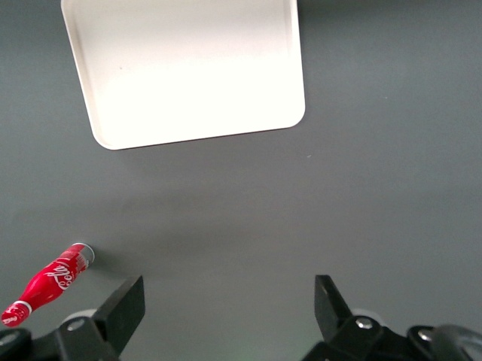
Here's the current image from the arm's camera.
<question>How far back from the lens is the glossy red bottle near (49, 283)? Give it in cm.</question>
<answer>Around 43.9 centimetres.</answer>
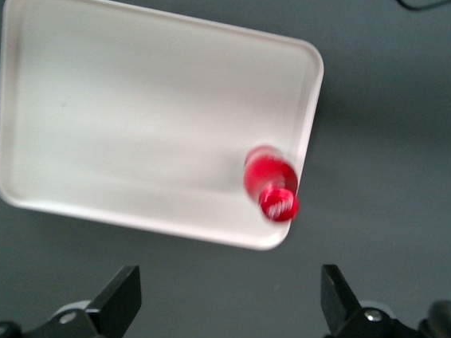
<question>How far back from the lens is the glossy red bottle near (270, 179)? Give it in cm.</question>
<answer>Around 28.5 centimetres.</answer>
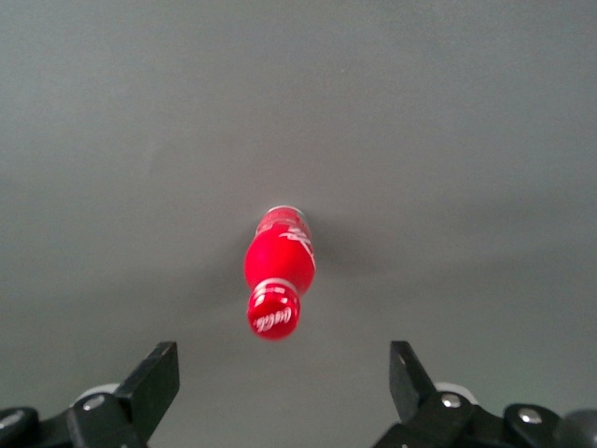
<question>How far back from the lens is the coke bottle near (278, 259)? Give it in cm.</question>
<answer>Around 24.1 centimetres.</answer>
